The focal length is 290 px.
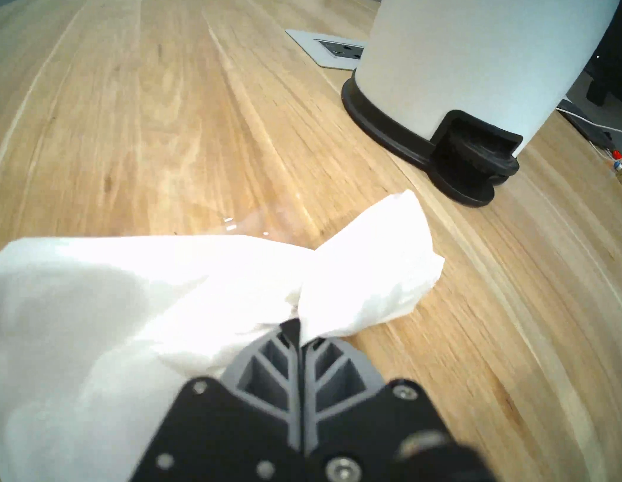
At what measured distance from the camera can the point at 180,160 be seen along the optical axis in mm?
161

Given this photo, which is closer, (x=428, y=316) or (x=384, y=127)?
(x=428, y=316)

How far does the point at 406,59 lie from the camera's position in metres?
0.193

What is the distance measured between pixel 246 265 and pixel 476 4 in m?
0.199

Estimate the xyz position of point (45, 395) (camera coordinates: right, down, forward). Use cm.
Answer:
(-9.1, 5.2, 7.6)

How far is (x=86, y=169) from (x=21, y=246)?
5.5 centimetres

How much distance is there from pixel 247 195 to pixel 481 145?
0.540 ft

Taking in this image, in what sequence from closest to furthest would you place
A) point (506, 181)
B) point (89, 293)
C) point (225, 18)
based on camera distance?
point (89, 293), point (506, 181), point (225, 18)

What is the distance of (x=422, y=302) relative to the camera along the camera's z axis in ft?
0.475

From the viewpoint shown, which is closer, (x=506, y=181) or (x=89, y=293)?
(x=89, y=293)

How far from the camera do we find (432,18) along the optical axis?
0.167 metres

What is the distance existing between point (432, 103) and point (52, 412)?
0.856ft

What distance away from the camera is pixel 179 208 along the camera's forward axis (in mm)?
141

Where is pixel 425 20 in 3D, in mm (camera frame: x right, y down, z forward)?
(75, -145, 171)

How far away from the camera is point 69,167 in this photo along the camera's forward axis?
0.138m

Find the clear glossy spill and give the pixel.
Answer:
(255, 224)

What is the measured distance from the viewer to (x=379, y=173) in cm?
20.5

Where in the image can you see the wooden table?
(172, 106)

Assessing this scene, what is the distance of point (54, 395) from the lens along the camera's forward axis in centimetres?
7.7
